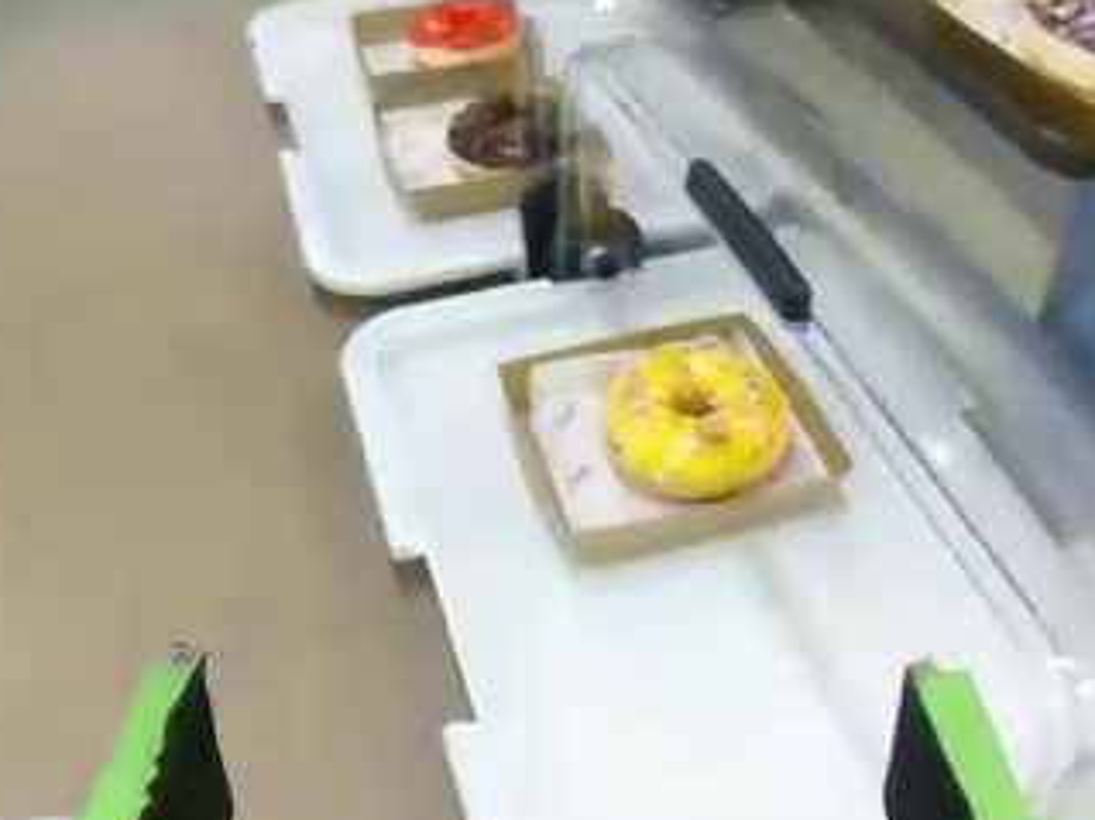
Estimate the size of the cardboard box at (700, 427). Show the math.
True size: about 14.8 cm
Edge pixels: (527, 471), (814, 399)
Apparent size = sqrt((814 - 527)^2 + (471 - 399)^2) = 296 px
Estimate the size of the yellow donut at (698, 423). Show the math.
True size: about 8.9 cm
Edge pixels: (609, 422), (791, 422)
Apparent size = 791 - 609 = 182 px
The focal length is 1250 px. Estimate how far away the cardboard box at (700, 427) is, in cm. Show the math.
Distance from the camera = focal length * true size / apparent size = 1250 * 14.8 / 296 = 62.5 cm
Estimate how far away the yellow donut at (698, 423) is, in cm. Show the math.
Distance from the camera = focal length * true size / apparent size = 1250 * 8.9 / 182 = 61.1 cm
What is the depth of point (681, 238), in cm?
72.9
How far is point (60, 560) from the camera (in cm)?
60.3
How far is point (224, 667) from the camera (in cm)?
54.7
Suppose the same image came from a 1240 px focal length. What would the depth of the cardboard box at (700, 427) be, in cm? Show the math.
Distance from the camera = focal length * true size / apparent size = 1240 * 14.8 / 296 = 62.0 cm
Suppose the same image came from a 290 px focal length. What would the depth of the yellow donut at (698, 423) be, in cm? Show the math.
Distance from the camera = focal length * true size / apparent size = 290 * 8.9 / 182 = 14.2 cm
